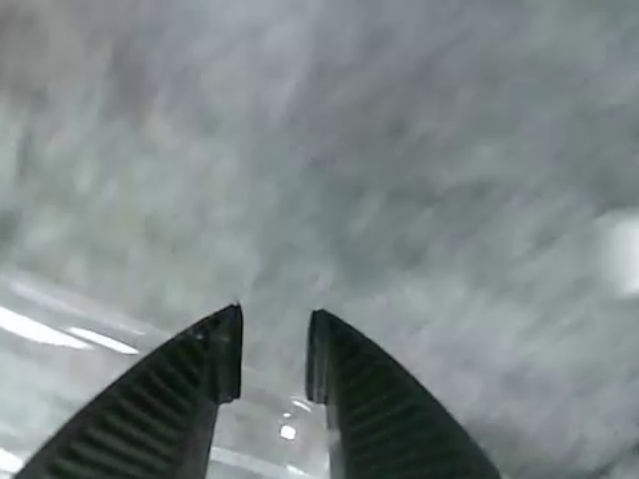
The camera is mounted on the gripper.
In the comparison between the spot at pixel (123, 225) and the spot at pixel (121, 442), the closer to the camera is the spot at pixel (121, 442).
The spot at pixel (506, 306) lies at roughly 6 inches from the camera.
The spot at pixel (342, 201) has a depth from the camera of 5 inches.
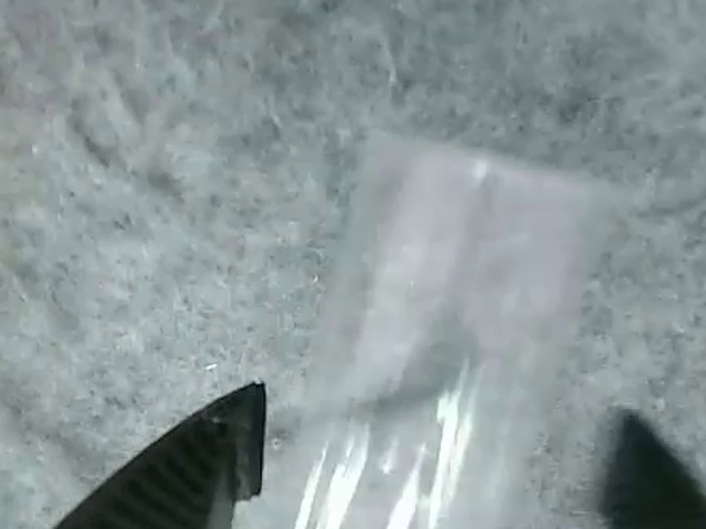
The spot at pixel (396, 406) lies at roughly 7 inches from the camera.
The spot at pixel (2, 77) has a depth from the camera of 6 inches.
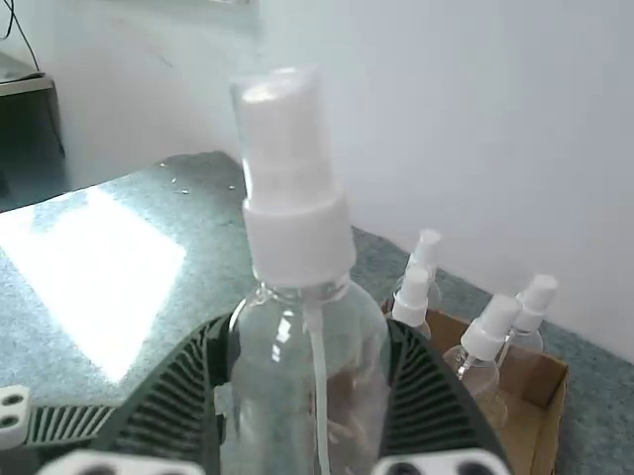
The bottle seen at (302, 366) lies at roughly 4 inches from the camera.
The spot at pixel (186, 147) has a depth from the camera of 32 inches.
